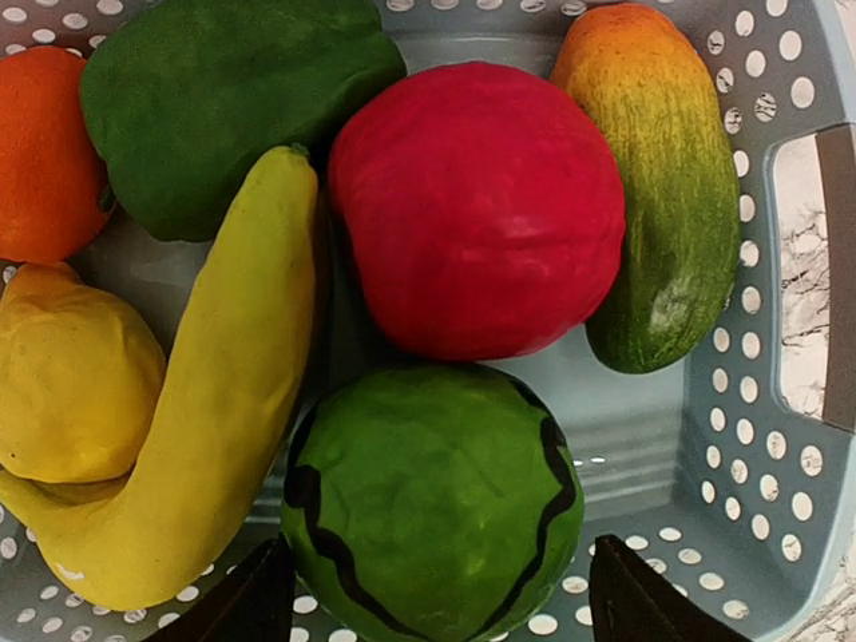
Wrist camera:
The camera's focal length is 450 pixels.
Q1. As seen by the hand camera, should the hand move up or down to line up on the green melon seen at [432, 511]?
A1. up

